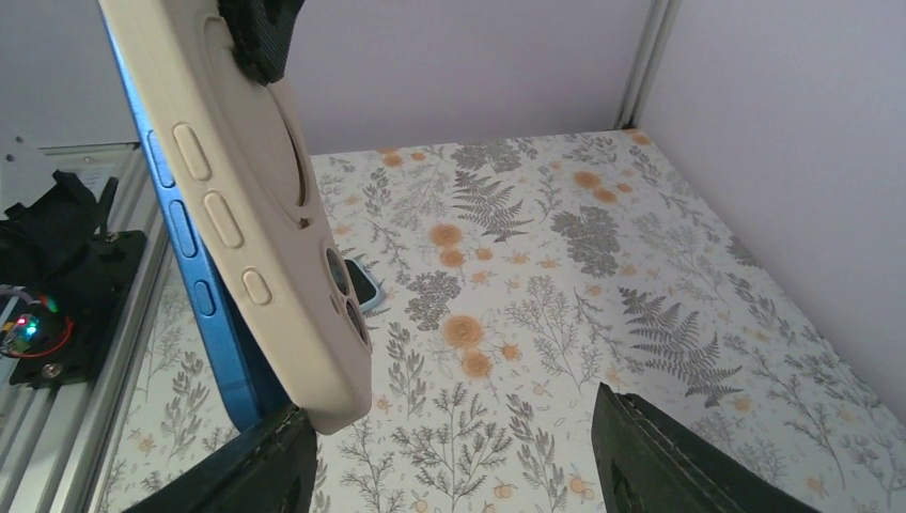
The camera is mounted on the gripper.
Operator: what is distance of the beige phone case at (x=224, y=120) to the camera
Round it.
Robot: 4 inches
Operator: Is the blue phone at (x=250, y=387) leftwards compared to the claw?
Robot: Yes
Operator: Estimate how far the beige phone case sits to the left or right of the gripper tips. Round it.
Robot: Left: 2 inches
